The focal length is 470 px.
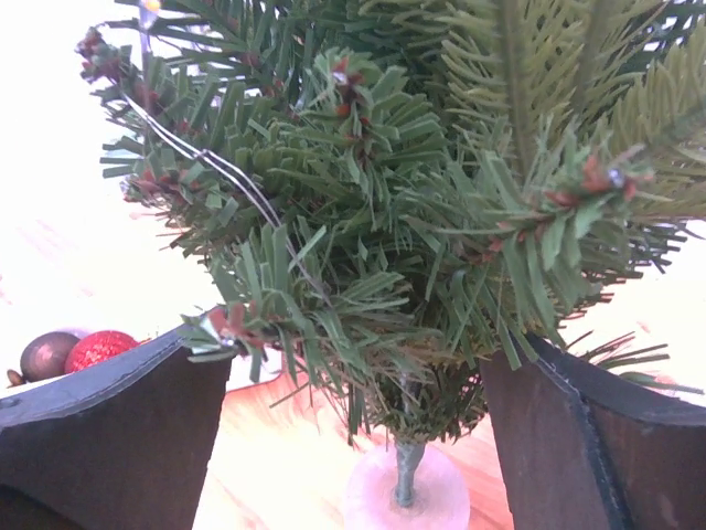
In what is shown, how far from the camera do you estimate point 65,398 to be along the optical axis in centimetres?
8.0

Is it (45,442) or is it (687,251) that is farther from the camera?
(687,251)

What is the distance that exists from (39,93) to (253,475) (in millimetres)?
638

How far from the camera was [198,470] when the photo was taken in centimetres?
12.0

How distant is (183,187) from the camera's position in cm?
7.9

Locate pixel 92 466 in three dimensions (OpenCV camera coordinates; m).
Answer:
(-0.042, 0.032, 0.078)

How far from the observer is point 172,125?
0.083 meters

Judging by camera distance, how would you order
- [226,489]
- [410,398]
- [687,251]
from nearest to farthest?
[410,398] → [226,489] → [687,251]

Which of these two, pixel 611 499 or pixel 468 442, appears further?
pixel 468 442

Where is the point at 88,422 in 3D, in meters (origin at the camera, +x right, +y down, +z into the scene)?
(-0.042, 0.025, 0.077)

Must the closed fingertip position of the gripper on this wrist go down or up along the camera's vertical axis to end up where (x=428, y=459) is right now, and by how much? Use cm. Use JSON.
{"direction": "down", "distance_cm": 10.3}

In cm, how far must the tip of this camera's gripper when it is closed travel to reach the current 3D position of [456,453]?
24.3

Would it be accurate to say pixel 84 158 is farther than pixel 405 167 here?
Yes

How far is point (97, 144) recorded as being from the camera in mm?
765

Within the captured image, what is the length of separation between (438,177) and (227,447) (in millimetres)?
341

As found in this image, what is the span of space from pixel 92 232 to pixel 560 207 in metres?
0.673

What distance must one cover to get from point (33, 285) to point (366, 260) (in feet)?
1.914

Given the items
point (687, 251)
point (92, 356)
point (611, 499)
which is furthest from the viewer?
point (687, 251)

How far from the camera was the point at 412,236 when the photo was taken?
0.084 meters

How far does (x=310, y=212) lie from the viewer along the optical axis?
8.2 centimetres

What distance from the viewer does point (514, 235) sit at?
70 mm

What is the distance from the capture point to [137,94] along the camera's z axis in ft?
0.274

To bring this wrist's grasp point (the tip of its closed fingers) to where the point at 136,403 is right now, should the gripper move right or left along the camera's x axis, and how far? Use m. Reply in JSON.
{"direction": "left", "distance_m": 0.042}

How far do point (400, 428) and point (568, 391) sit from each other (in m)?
0.145

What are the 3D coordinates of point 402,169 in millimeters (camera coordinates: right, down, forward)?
(8, -16, 79)

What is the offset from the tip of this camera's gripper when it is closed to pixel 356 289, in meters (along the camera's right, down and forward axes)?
(0.000, -0.013, -0.067)
